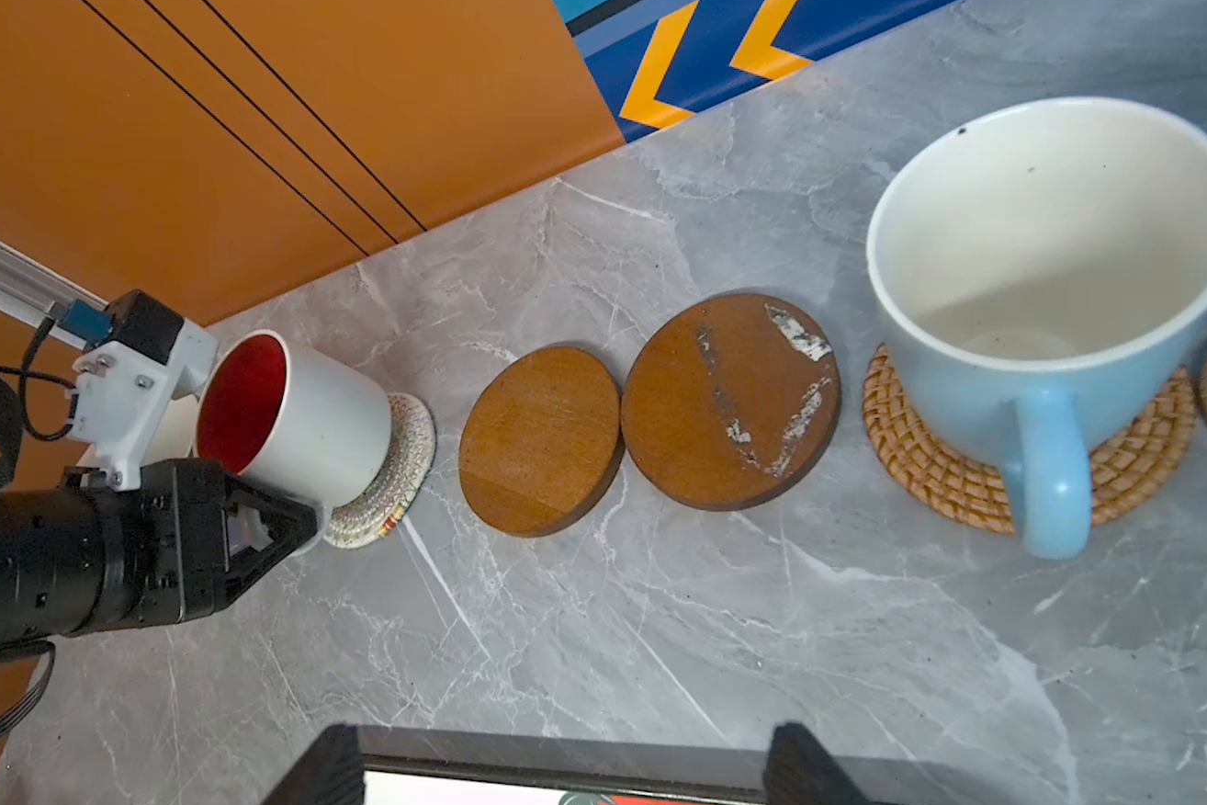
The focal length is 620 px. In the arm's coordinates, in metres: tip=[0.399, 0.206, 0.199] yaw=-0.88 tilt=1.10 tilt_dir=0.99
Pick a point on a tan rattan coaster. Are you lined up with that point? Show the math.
Tan rattan coaster: at (1135, 459)
Going straight down, the gripper lands at: (815, 785)
Error right in the image ~ 0.131 m
Error up in the image ~ 0.091 m
Image right, in the arm's axes = (cos(yaw), sin(yaw)) = (cos(-0.88), sin(-0.88)) = (0.637, -0.771)
Image up, in the arm's axes = (-sin(yaw), cos(yaw)) = (0.771, 0.637)
Move = error right * image right + error up * image up = 0.131 * (0.637, -0.771) + 0.091 * (0.771, 0.637) = (0.154, -0.043) m
Goal = tip + move = (0.399, 0.206) + (0.154, -0.043) = (0.553, 0.163) m
Length of the move = sqrt(0.154**2 + (-0.043)**2) = 0.160 m
Lined up (within 0.02 m)? 0.160 >= 0.02, so no
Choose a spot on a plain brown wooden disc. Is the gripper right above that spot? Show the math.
Plain brown wooden disc: at (731, 391)
Going straight down, the gripper lands at: (815, 785)
Error right in the image ~ -0.005 m
Error up in the image ~ 0.157 m
Image right, in the arm's axes = (cos(yaw), sin(yaw)) = (cos(-0.88), sin(-0.88)) = (0.637, -0.771)
Image up, in the arm's axes = (-sin(yaw), cos(yaw)) = (0.771, 0.637)
Move = error right * image right + error up * image up = -0.005 * (0.637, -0.771) + 0.157 * (0.771, 0.637) = (0.118, 0.104) m
Goal = tip + move = (0.399, 0.206) + (0.118, 0.104) = (0.517, 0.310) m
Length of the move = sqrt(0.118**2 + 0.104**2) = 0.157 m
Lined up (within 0.02 m)? 0.157 >= 0.02, so no
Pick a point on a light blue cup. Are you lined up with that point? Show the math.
Light blue cup: at (1062, 226)
Going straight down, the gripper lands at: (815, 785)
Error right in the image ~ 0.122 m
Error up in the image ~ 0.143 m
Image right, in the arm's axes = (cos(yaw), sin(yaw)) = (cos(-0.88), sin(-0.88)) = (0.637, -0.771)
Image up, in the arm's axes = (-sin(yaw), cos(yaw)) = (0.771, 0.637)
Move = error right * image right + error up * image up = 0.122 * (0.637, -0.771) + 0.143 * (0.771, 0.637) = (0.188, -0.003) m
Goal = tip + move = (0.399, 0.206) + (0.188, -0.003) = (0.587, 0.203) m
Length of the move = sqrt(0.188**2 + (-0.003)**2) = 0.188 m
Lined up (within 0.02 m)? 0.188 >= 0.02, so no
